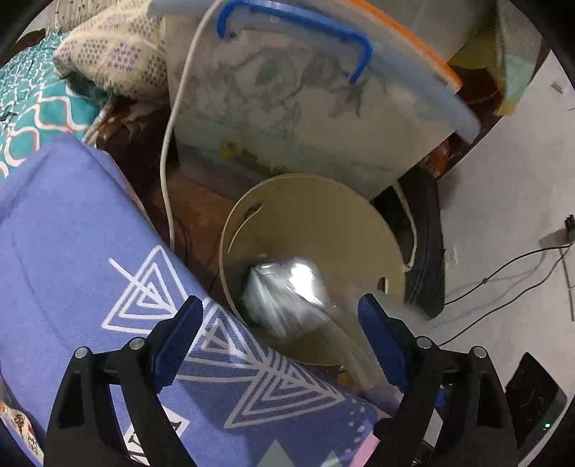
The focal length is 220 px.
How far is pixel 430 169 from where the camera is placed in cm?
84.5

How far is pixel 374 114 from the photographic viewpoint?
20.3cm

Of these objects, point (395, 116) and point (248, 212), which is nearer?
point (395, 116)

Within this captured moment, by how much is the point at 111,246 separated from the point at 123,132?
0.263m

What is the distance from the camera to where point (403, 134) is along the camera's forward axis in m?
0.211

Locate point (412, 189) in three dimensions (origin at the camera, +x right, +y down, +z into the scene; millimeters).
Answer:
(457, -181, 661)

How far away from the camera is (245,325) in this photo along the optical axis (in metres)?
0.152

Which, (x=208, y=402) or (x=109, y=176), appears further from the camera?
(x=109, y=176)

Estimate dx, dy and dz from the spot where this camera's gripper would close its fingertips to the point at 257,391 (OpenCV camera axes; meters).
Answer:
(-0.017, 0.072, -0.001)

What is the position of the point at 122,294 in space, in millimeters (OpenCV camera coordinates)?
(-127, 42, 138)

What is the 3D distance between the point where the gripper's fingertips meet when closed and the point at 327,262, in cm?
21.1

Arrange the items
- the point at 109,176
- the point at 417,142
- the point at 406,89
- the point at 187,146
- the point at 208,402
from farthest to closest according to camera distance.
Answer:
1. the point at 187,146
2. the point at 417,142
3. the point at 109,176
4. the point at 406,89
5. the point at 208,402

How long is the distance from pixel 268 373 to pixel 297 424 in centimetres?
4.9

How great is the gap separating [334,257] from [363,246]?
5.2 cm

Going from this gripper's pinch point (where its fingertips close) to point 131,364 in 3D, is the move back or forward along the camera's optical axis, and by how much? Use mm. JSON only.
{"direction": "back", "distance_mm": 78}

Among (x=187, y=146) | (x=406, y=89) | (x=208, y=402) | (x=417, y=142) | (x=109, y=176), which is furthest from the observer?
(x=187, y=146)

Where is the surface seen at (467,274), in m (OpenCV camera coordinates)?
(0.648, 0.117, 0.563)

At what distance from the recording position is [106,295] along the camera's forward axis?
132 mm

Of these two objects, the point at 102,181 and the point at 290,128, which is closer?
the point at 102,181

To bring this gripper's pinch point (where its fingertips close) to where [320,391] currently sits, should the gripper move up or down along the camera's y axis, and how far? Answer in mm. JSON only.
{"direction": "down", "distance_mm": 80}

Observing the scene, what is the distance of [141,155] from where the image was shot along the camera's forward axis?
342 millimetres

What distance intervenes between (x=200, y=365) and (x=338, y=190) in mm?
245

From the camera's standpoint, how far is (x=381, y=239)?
10.48 inches

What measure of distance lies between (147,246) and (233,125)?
8.38 inches

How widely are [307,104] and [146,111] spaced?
0.335 meters

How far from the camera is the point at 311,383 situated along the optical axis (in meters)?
0.140

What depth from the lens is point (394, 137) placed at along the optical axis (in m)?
0.220
